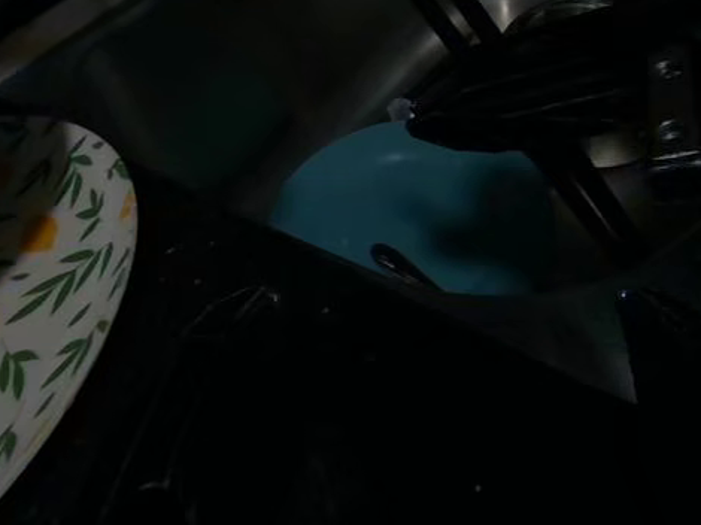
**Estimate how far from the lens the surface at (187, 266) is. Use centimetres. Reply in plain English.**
The depth of the surface at (187, 266) is 17.8 cm.

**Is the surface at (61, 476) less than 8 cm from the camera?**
No

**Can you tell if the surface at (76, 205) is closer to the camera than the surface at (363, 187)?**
Yes

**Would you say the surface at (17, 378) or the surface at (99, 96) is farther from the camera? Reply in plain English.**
Between the surface at (17, 378) and the surface at (99, 96), the object deeper in the scene is the surface at (99, 96).

